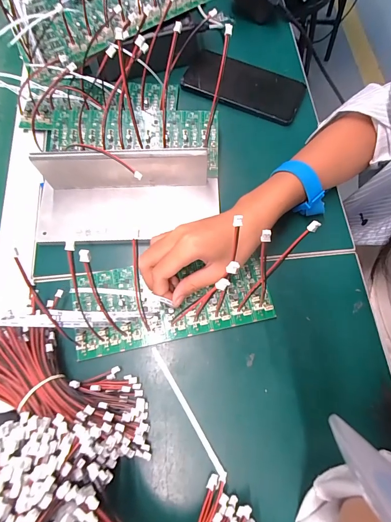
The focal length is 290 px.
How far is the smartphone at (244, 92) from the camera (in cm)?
38.5
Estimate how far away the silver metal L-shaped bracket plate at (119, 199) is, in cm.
30.6
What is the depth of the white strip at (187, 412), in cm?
26.9
